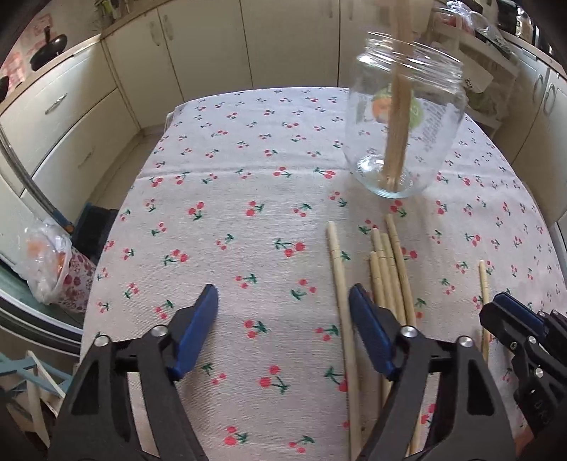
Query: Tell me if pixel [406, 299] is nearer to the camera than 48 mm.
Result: no
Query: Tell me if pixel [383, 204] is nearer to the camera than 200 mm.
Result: yes
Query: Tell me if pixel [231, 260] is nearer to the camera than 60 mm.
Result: no
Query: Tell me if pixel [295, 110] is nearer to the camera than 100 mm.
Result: no
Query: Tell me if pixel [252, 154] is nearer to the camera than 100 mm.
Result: no
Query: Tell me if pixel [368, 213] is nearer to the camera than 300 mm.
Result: yes
